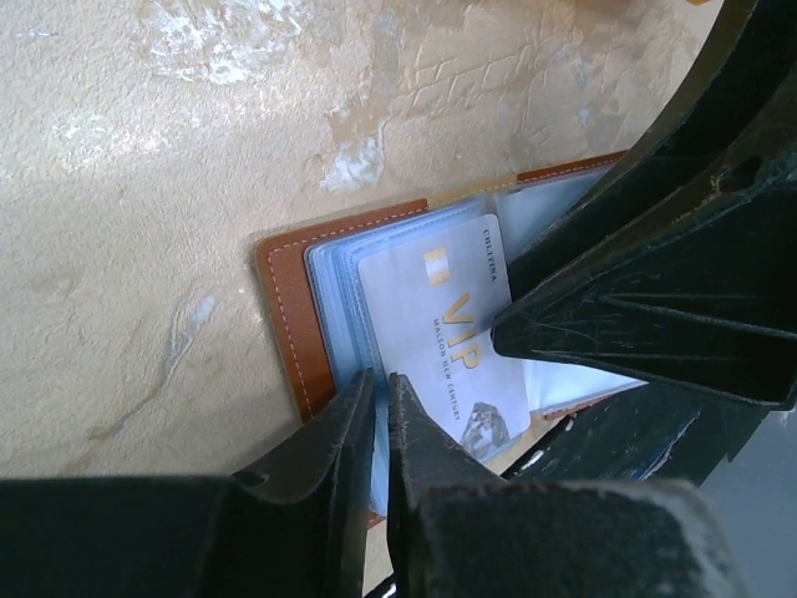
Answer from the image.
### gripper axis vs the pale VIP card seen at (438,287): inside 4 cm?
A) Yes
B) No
A)

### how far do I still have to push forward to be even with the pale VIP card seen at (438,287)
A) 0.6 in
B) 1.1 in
B)

